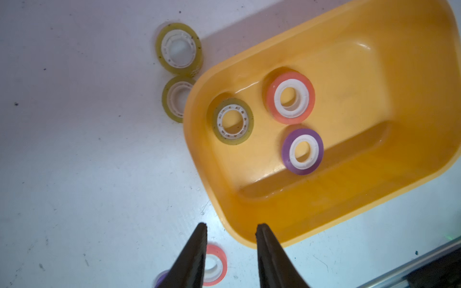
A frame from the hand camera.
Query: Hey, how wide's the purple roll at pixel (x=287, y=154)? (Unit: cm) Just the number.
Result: 5.3
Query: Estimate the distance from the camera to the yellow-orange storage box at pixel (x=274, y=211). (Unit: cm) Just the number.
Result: 19.1
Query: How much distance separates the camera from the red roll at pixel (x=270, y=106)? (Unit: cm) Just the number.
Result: 18.1
